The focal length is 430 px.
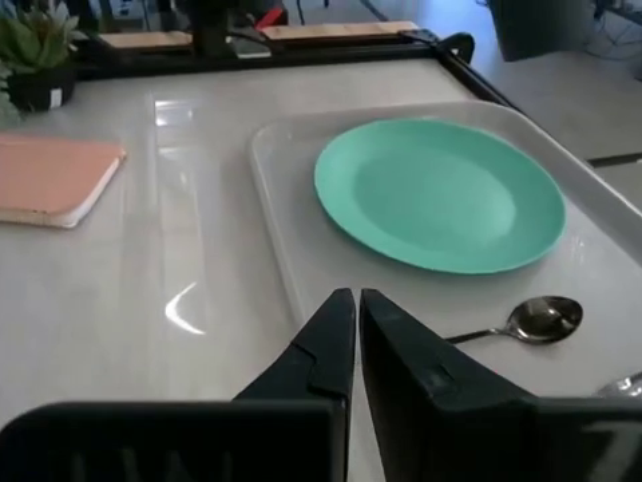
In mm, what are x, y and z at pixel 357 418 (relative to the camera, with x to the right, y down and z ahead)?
(23, 113, 278)

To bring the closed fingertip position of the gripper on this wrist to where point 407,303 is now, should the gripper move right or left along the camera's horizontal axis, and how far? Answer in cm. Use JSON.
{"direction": "right", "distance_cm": 5.8}

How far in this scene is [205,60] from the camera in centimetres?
62.4

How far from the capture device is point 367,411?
0.281 meters

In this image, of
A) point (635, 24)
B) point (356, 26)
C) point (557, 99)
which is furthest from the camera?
point (635, 24)

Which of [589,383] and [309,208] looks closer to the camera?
[589,383]

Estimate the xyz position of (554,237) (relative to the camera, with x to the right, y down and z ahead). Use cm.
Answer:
(20.6, -0.3, 38.1)

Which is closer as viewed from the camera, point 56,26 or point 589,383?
point 589,383

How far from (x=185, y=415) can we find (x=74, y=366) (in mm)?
312

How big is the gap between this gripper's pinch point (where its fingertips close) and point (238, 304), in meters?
0.244

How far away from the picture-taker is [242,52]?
63.8 cm

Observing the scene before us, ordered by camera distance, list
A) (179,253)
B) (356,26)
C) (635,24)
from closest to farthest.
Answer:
(179,253)
(356,26)
(635,24)

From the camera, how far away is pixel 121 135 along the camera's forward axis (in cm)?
50.2

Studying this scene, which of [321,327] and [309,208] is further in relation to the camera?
[309,208]

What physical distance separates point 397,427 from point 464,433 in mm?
27

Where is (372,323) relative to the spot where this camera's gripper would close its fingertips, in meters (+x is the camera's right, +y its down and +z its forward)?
(-0.001, -0.002, -0.024)

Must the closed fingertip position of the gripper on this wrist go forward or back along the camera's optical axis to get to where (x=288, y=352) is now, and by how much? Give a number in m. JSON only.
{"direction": "back", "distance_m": 0.036}

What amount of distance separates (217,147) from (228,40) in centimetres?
22.9

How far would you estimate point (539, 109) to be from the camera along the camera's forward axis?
2344 mm

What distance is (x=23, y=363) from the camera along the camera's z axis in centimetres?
29.5

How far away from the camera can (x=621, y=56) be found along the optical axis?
291.1 centimetres

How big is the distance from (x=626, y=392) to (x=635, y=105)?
280.2 cm

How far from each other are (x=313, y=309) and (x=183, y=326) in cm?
9.8

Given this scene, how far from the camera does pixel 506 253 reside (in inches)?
14.93

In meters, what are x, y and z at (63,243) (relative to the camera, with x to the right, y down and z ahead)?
(-0.225, 0.002, 0.378)

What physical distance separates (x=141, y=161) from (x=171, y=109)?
11.6cm

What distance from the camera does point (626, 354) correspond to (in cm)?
32.1
